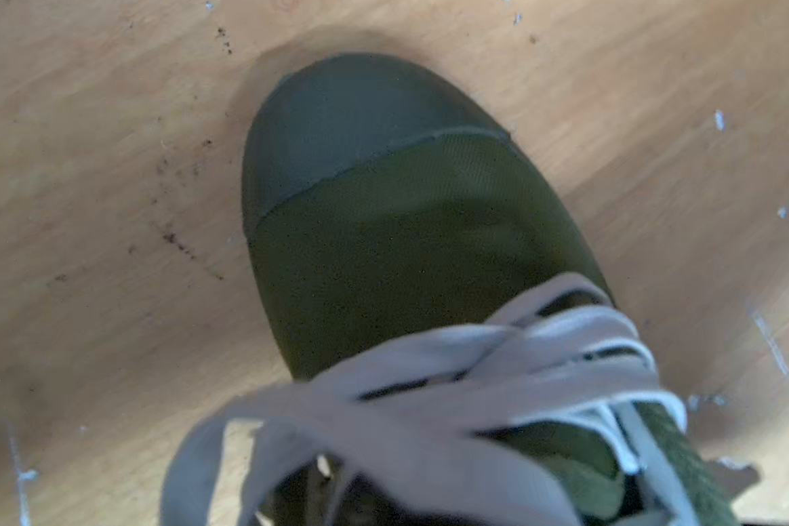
how far forward must the claw go to be level with the rubber toe cap located at 353,125
I need it in inches. Just the number.
3.5
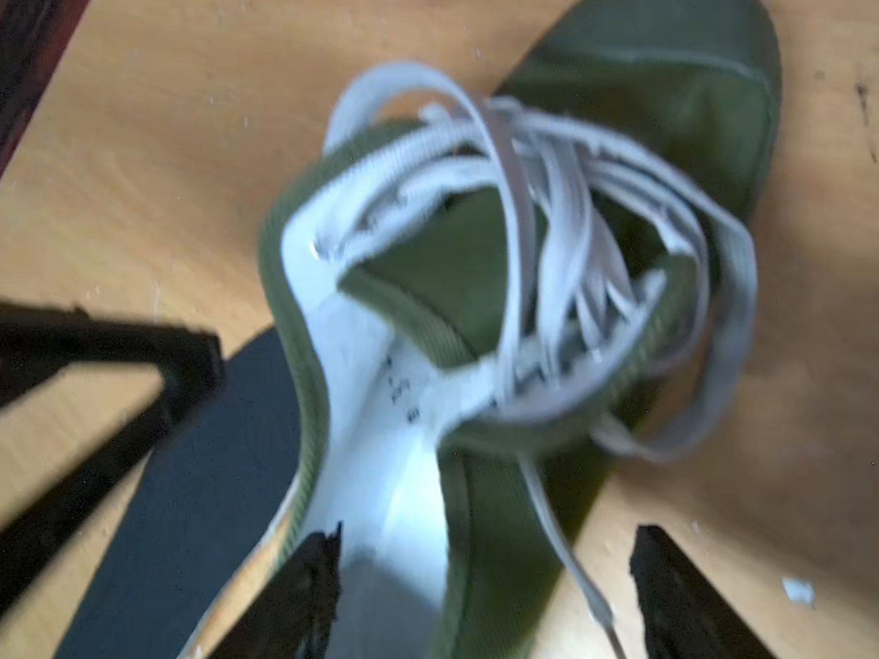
how far forward must the claw go to be level with the shoe located at 660,69
I need it in inches. Just the number.
4.5
